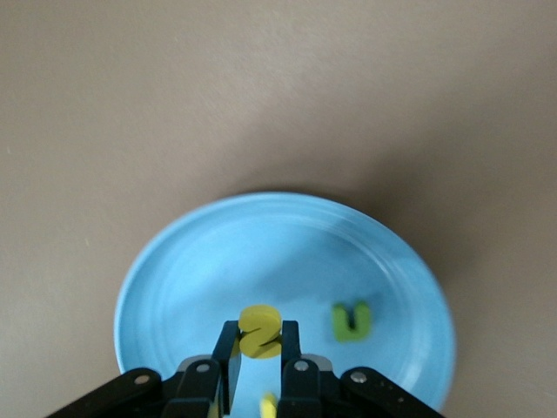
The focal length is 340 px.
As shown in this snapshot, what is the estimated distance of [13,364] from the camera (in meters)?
0.238

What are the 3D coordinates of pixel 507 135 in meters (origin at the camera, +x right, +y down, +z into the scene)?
(0.123, -0.042, 0.181)

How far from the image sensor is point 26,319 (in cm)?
22.8

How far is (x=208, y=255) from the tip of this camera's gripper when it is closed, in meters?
0.063

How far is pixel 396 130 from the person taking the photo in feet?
0.602

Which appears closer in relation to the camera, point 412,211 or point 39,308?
point 412,211

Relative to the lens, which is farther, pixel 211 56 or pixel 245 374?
pixel 245 374

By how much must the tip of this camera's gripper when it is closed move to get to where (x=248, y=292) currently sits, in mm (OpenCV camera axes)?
(-10, -13, 45)

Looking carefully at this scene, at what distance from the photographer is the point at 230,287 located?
20.9cm

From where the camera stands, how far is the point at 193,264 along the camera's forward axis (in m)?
0.204

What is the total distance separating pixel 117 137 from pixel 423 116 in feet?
0.564

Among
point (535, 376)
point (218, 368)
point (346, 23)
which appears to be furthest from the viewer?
point (535, 376)

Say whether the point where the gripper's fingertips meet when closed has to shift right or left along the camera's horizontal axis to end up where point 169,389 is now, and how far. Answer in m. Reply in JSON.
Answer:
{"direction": "left", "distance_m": 0.027}

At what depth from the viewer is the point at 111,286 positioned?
0.218 meters

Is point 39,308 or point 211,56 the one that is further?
point 39,308

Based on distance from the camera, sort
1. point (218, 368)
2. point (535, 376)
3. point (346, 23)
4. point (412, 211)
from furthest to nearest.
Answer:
point (535, 376)
point (412, 211)
point (346, 23)
point (218, 368)

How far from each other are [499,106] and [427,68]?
1.72 inches

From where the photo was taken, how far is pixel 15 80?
0.189 metres

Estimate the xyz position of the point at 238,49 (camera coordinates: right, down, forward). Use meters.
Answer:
(-0.023, -0.087, 0.178)

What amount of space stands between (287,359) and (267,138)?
116 mm

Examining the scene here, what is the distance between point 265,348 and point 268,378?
0.287 feet

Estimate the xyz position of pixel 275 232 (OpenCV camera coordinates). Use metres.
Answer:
(-0.003, 0.011, 0.197)

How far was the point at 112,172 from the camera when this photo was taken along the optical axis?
199 millimetres

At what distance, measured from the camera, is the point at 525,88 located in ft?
0.573

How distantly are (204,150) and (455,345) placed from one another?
0.197 metres

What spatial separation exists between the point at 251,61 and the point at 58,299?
197 mm

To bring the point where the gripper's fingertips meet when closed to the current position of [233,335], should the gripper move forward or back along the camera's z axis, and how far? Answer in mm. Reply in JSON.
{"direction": "back", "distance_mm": 18}
